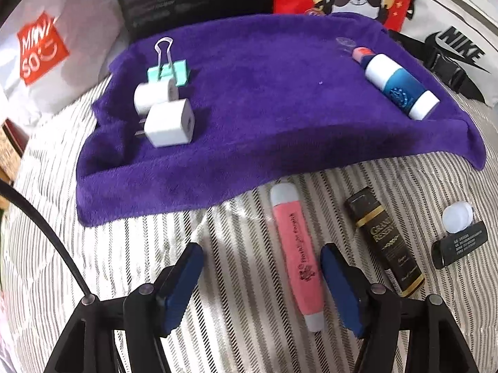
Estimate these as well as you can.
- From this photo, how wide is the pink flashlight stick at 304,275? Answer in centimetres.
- I'd say 1.7 centimetres.
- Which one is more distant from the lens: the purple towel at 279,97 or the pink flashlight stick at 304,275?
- Farther: the purple towel
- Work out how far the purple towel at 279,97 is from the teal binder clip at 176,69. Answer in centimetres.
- Roughly 10.5 centimetres in a straight line.
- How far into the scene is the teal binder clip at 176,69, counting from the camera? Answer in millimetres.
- It's roughly 172 millimetres from the lens.
